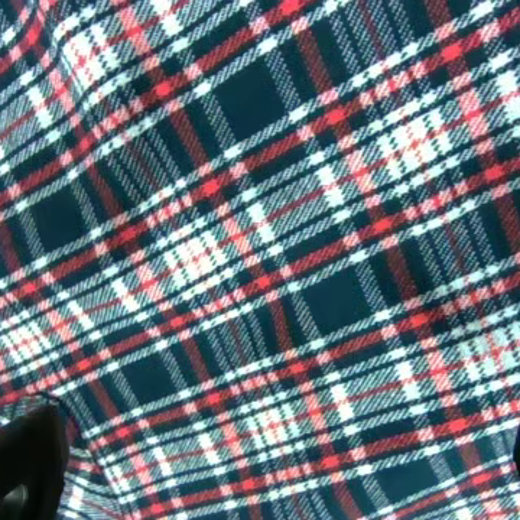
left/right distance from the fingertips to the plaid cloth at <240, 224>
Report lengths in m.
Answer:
left by 0.022 metres
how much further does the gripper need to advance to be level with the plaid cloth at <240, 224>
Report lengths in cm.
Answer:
approximately 8.5 centimetres
